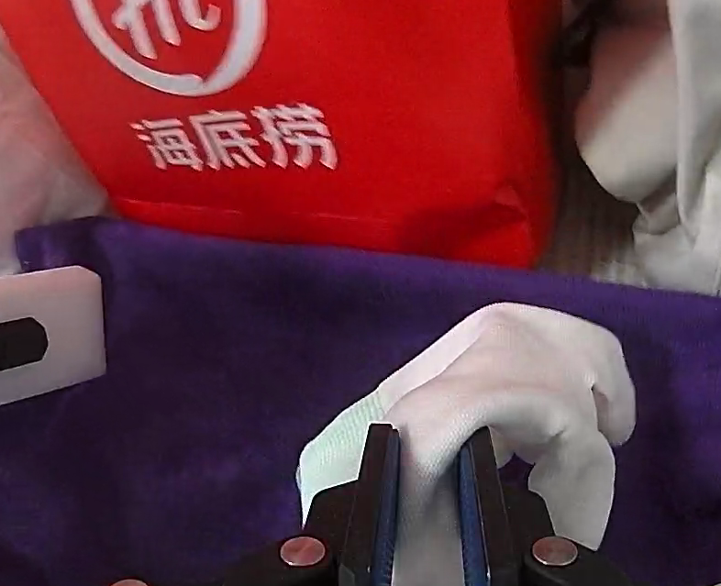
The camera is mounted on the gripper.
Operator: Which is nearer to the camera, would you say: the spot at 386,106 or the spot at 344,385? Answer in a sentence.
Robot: The spot at 386,106 is closer to the camera.
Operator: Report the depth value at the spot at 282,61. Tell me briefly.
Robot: 17.5 cm from the camera.
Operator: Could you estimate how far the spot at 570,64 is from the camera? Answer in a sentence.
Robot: That's 21.0 cm.
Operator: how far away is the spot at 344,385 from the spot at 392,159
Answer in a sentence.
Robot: It's about 9.3 cm.
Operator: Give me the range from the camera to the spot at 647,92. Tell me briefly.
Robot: About 17.2 cm from the camera.
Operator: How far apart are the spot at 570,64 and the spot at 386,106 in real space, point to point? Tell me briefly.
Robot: Approximately 9.1 cm.
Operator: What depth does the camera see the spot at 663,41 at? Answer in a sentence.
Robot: It's roughly 16.2 cm from the lens.
